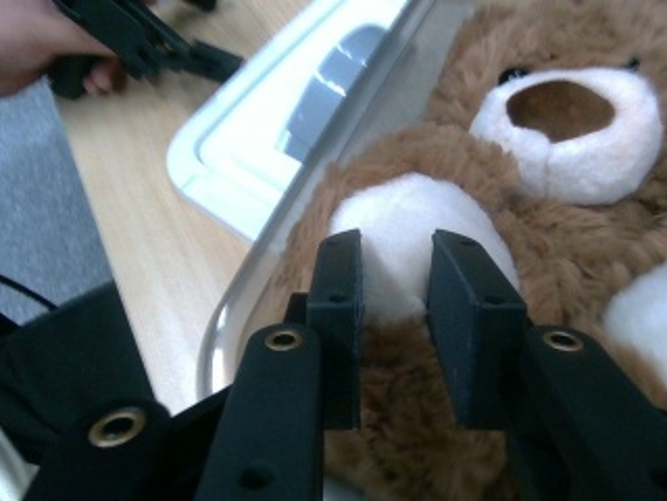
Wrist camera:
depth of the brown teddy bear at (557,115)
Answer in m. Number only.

0.156

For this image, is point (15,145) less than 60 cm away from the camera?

nope

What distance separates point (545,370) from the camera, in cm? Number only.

6.4

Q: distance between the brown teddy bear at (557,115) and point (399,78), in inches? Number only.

2.5

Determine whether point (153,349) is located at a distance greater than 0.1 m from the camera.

yep

